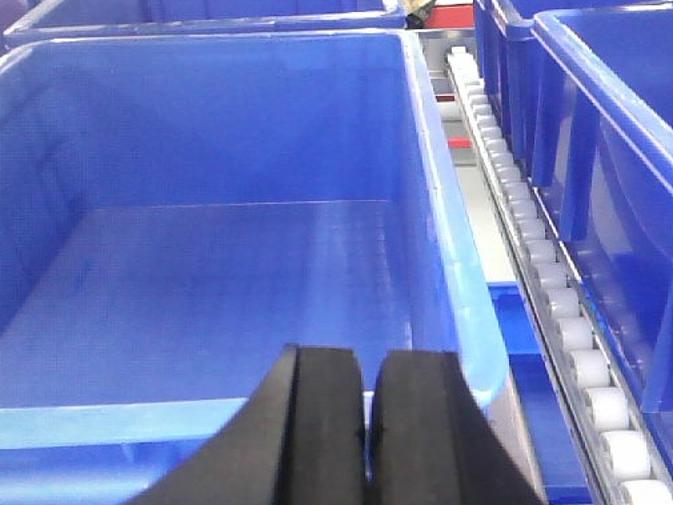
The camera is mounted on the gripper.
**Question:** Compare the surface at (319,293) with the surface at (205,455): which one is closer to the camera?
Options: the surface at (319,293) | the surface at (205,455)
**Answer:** the surface at (205,455)

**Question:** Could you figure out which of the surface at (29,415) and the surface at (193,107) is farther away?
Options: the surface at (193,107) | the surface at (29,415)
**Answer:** the surface at (193,107)

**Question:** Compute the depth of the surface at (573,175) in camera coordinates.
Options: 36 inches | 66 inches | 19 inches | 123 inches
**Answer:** 19 inches

